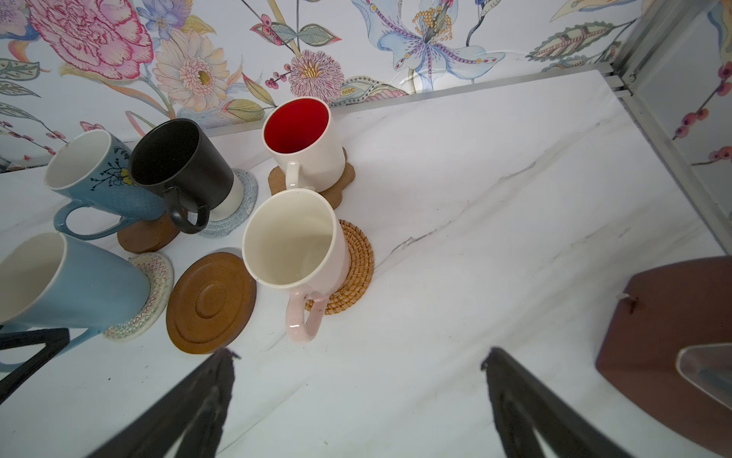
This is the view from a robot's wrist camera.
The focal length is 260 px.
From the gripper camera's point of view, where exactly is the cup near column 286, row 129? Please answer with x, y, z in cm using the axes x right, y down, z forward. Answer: [-9.2, -10.8, 33.0]
